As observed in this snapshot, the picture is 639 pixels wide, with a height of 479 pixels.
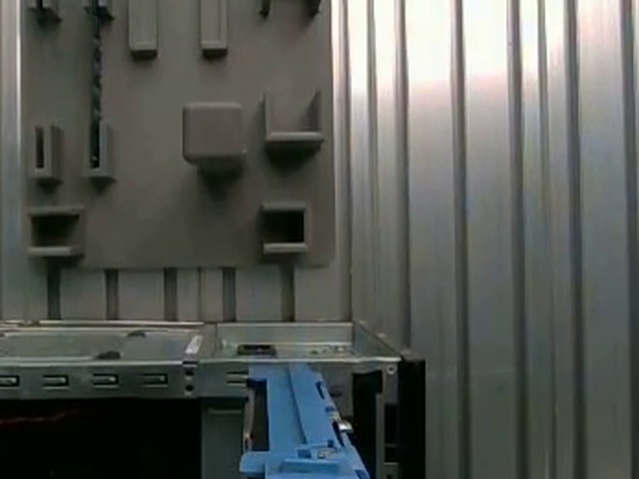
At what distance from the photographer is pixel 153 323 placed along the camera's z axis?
472 millimetres

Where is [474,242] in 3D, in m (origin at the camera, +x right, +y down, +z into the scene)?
(0.104, 0.002, 0.508)

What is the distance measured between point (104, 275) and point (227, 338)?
9.4 cm

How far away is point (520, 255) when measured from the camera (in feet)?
1.675

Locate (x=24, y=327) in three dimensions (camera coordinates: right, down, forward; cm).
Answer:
(-18.4, 5.5, 44.1)

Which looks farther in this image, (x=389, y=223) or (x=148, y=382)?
(x=389, y=223)

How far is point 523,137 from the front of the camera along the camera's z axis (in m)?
0.513

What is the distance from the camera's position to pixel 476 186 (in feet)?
1.669

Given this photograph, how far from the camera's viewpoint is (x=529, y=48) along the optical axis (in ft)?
1.687

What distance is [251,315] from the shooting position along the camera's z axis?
0.491 meters

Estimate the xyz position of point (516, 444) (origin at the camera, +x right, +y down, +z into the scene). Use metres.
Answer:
(0.133, 0.140, 0.508)

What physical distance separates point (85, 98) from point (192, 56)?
77 mm

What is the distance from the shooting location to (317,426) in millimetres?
173

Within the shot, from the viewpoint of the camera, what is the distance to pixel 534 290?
51.1 cm

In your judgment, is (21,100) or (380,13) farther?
(380,13)

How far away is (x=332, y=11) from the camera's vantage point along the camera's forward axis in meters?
0.497

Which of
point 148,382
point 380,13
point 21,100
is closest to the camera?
point 148,382

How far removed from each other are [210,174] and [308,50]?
0.348 ft

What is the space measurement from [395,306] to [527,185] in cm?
12.4

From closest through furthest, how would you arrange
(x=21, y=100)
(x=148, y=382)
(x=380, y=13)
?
(x=148, y=382)
(x=21, y=100)
(x=380, y=13)

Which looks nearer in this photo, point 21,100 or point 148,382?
point 148,382

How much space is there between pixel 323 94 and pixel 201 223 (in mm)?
119

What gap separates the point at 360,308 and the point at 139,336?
0.529 feet
